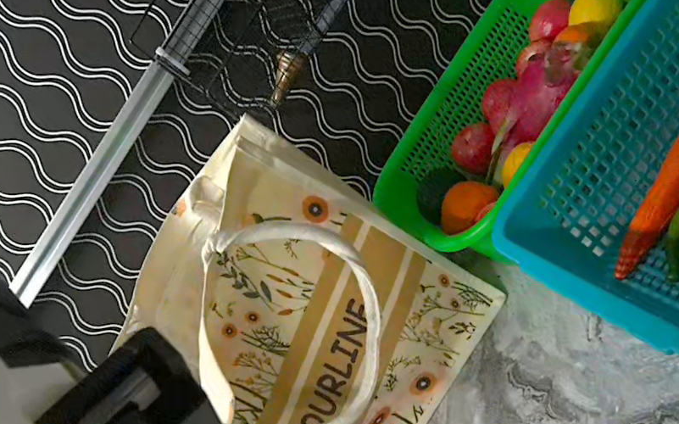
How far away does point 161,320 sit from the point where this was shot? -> 54.7 cm.
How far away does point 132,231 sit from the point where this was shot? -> 69.8 cm.
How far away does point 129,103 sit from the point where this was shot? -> 64.4 cm.
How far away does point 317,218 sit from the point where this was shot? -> 53.6 cm.
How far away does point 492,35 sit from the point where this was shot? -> 76.1 cm.
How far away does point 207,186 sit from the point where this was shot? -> 57.6 cm.
